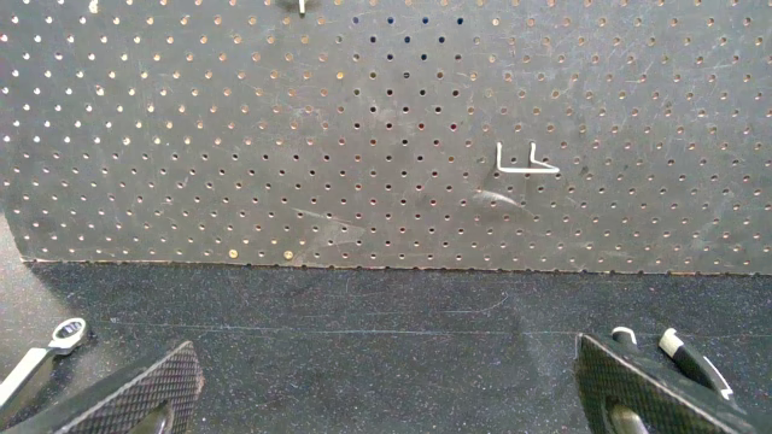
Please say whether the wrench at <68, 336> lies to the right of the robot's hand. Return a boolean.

False

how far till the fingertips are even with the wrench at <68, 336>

Something like 14cm.

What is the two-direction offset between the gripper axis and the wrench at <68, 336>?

Move 24cm to the left and 14cm down.

